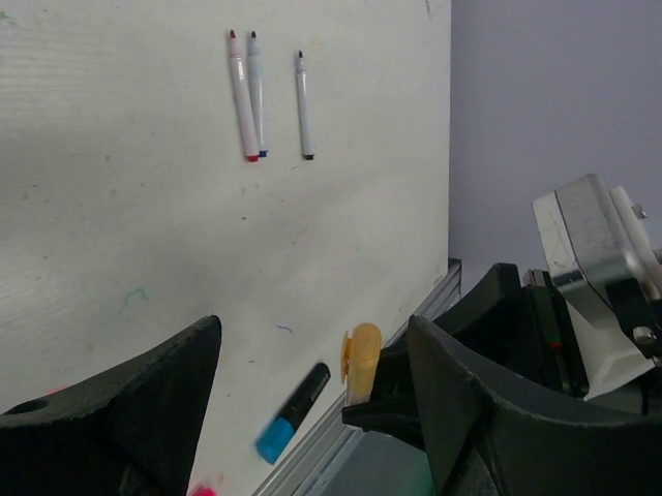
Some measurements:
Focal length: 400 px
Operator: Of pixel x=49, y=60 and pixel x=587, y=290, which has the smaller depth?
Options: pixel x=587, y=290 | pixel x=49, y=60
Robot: pixel x=587, y=290
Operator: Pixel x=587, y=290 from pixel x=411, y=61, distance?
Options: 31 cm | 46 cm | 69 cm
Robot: 46 cm
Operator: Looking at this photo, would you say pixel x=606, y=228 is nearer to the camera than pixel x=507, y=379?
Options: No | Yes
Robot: No
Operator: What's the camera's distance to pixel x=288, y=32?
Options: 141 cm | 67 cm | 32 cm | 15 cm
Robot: 32 cm
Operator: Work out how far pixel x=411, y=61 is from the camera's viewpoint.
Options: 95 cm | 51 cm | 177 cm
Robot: 51 cm
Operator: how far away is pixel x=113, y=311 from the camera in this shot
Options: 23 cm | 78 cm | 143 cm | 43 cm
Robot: 23 cm
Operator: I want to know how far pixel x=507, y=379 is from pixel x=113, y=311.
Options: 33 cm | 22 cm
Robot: 22 cm
